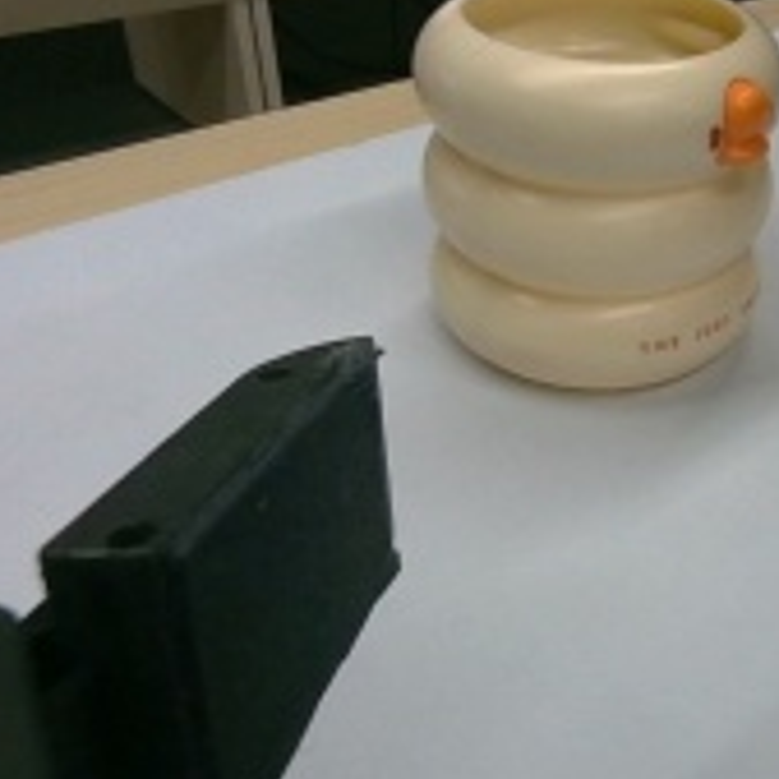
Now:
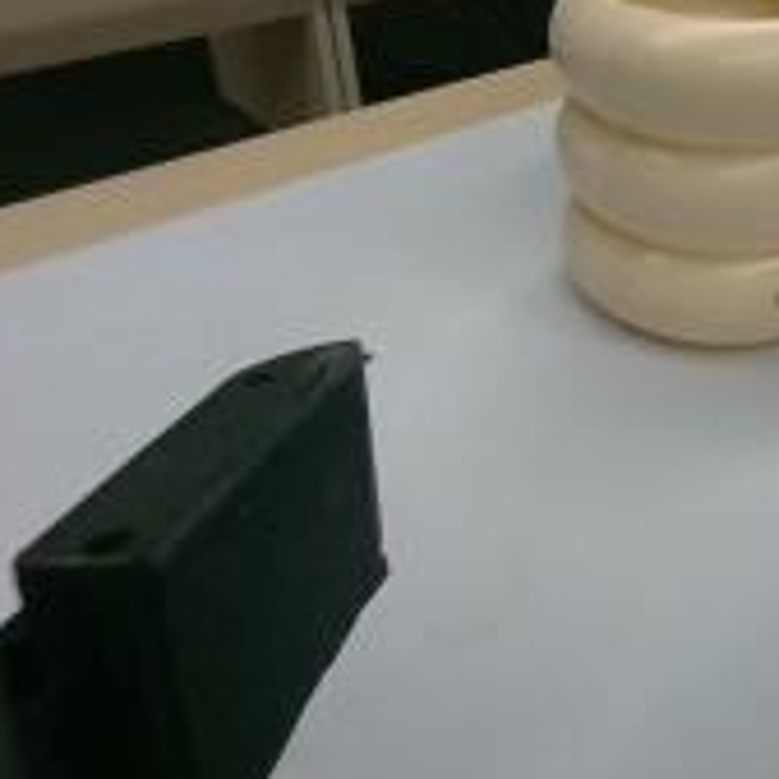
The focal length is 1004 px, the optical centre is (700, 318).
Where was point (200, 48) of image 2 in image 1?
[115, 29]
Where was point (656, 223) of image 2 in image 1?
[521, 265]
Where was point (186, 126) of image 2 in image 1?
[97, 112]
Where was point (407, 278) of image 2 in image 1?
[272, 308]
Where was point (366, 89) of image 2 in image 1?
[288, 81]
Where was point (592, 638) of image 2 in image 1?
[422, 706]
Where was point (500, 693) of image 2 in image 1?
[318, 768]
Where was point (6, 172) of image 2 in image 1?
out of view
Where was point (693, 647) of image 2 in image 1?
[528, 716]
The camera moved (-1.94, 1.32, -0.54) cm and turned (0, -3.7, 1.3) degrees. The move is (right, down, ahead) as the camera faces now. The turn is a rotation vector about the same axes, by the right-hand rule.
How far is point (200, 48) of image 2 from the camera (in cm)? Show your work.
Same point in image 1: (115, 29)
Lens distortion: small
With the camera's turn undone = (115, 29) rotated by (0, 3.7, -1.3) degrees = (193, 51)
Disparity in x = 193 - 200 = -7 px, too small to triangulate
Depth ≈ 216.6 cm
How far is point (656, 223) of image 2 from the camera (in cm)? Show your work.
Same point in image 1: (521, 265)
Lens distortion: small
With the camera's turn undone = (521, 265) rotated by (0, 3.7, -1.3) degrees = (586, 269)
Disparity in x = 586 - 656 = -70 px
Pixels from centre = 586 - 700 = -114 px
Depth = (focal length * move right - pixels from centre * move ahead) / disparity = (1004 * (-1.94) - (-114) * (-0.54)) / (-70) = (-1947.76 - 61.56) / (-70) = -2009.32 / (-70) = 28.7 cm
